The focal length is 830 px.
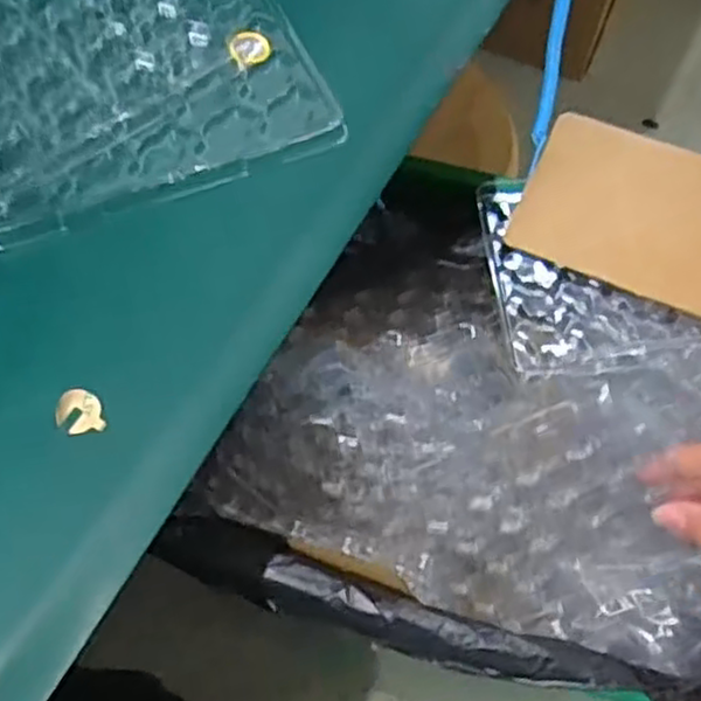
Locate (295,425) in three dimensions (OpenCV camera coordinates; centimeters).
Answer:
(-3.1, 4.2, 46.5)

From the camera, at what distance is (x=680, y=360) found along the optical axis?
0.49 m

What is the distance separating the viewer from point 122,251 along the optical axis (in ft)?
1.16

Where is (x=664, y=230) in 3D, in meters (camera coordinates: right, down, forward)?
(0.193, -0.074, 0.520)

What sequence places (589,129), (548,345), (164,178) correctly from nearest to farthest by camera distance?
1. (164,178)
2. (548,345)
3. (589,129)

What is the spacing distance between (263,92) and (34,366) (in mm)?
164

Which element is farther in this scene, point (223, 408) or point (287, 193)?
point (287, 193)

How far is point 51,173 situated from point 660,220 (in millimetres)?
360

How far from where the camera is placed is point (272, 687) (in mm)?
918

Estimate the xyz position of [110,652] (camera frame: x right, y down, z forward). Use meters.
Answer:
(-0.244, 0.307, 0.836)

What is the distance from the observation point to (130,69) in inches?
15.28

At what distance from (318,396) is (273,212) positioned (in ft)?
0.41

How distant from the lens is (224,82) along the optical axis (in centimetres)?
39.2

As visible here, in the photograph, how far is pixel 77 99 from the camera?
37.5 cm

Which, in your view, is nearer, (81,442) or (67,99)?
(81,442)

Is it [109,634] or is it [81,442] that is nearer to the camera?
[81,442]

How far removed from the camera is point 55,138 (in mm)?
365

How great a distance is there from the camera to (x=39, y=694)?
280 mm

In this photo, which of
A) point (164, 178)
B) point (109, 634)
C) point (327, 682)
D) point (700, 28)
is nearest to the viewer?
point (164, 178)

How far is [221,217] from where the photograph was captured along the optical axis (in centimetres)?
36.1

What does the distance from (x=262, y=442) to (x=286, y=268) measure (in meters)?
0.14

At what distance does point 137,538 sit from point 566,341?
0.29 metres

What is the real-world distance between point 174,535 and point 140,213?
17.8cm
